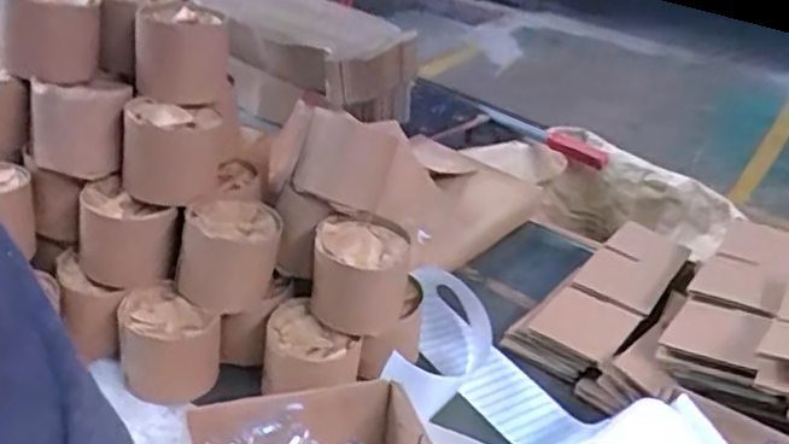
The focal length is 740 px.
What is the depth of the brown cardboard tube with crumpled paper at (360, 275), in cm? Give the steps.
Opposite edges: (360, 219), (360, 336)
Real span ≈ 11.7 cm
Span in the image = 336 - 219 = 117 px
Distance = focal length × real span / span in the image = 740 × 11.7 / 117 = 74.0 cm
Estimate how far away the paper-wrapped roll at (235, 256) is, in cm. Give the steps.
Opposite edges: (228, 199), (228, 314)
Real span ≈ 11.5 cm
Span in the image = 314 - 199 = 115 px
Distance = focal length × real span / span in the image = 740 × 11.5 / 115 = 74.0 cm
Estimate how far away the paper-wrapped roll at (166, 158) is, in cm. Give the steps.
Opposite edges: (171, 103), (171, 206)
Real span ≈ 10.4 cm
Span in the image = 206 - 103 = 103 px
Distance = focal length × real span / span in the image = 740 × 10.4 / 103 = 74.7 cm
